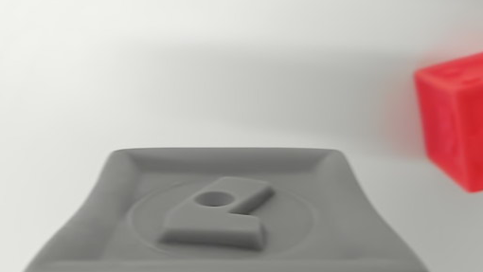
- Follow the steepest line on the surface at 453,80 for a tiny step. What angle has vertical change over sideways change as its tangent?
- about 89 degrees
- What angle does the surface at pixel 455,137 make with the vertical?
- about 3 degrees
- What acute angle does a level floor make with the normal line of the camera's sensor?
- about 75 degrees
